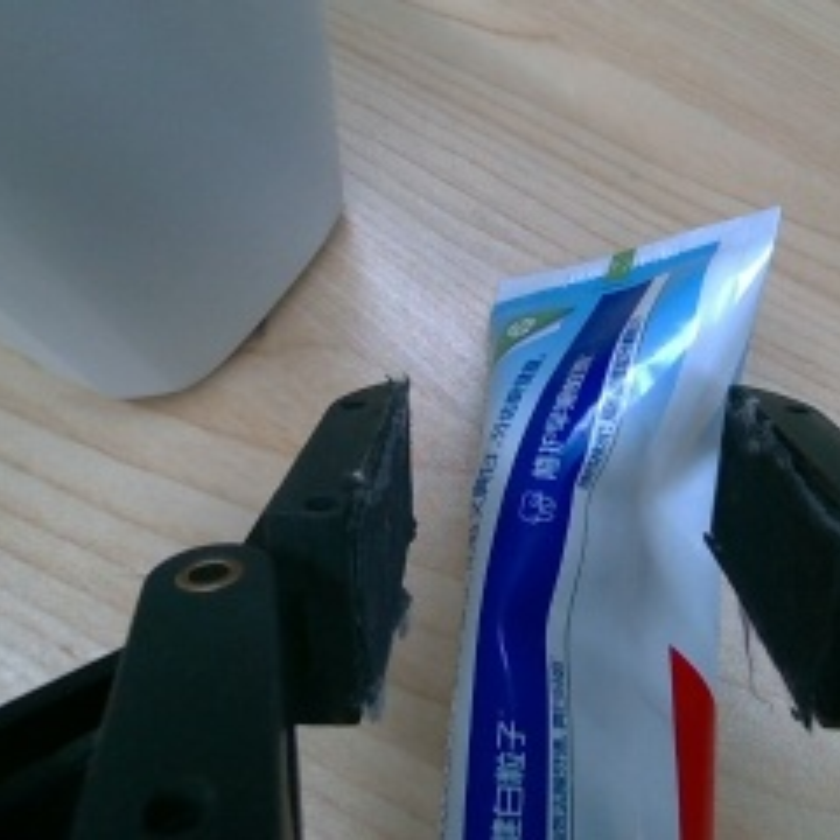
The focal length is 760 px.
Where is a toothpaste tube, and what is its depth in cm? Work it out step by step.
Position in the image: (621, 334)
Endpoints: (474, 510), (700, 534)
Apparent size = √((700 - 474)² + (534 - 510)²) = 227 px
Real size ≈ 3.6 cm
Depth = focal length · real size / apparent size = 760 · 3.6 / 227 = 12.1 cm
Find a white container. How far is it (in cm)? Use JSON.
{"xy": [68, 155], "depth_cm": 8.5}
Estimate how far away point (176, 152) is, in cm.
9.9
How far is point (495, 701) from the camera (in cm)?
10.0
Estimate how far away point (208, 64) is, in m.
0.094
